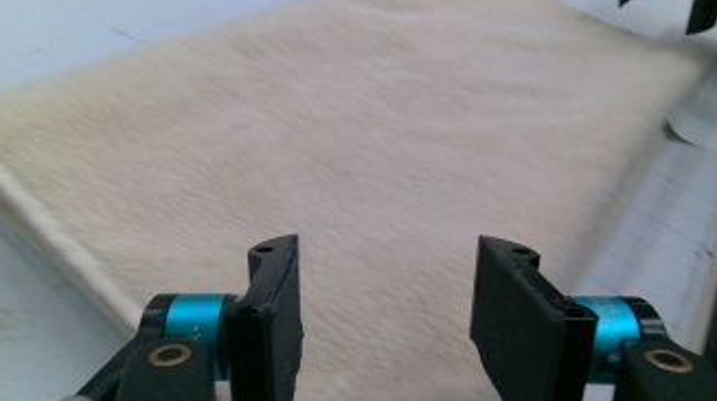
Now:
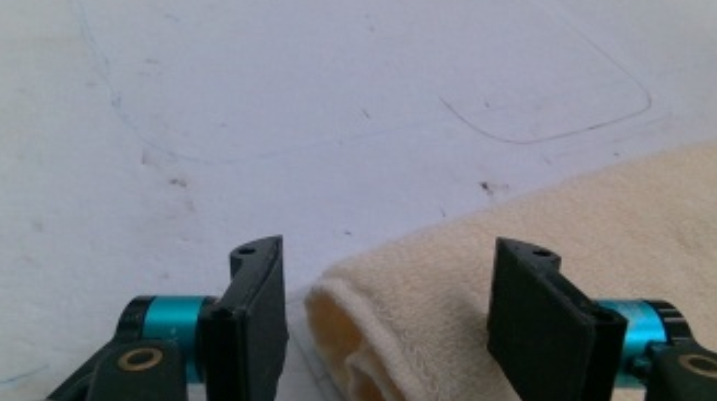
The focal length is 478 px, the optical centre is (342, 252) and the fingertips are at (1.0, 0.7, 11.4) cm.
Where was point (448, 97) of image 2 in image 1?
[119, 25]
